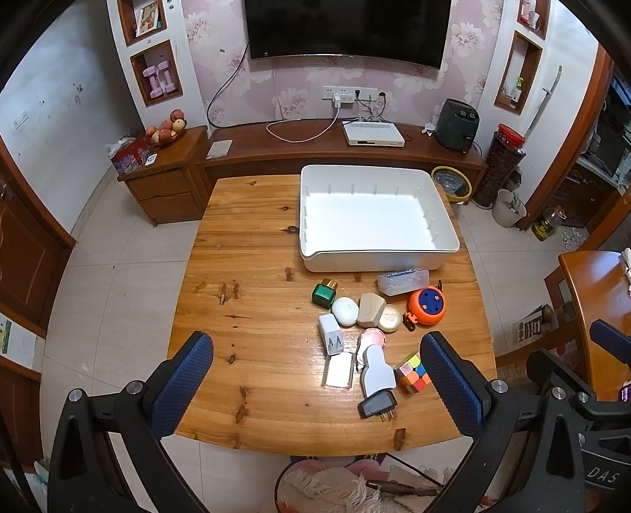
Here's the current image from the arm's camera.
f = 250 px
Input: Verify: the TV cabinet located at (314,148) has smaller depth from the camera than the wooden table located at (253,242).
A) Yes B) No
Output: B
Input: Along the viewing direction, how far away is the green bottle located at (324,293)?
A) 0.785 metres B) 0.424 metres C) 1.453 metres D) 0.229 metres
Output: B
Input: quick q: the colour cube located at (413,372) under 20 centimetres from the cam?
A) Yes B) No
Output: B
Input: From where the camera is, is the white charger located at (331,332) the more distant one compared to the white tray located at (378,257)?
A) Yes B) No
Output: B
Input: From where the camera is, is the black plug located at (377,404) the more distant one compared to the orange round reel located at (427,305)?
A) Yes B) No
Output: B
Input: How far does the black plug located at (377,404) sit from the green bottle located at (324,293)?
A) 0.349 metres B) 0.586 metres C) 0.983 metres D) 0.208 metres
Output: D
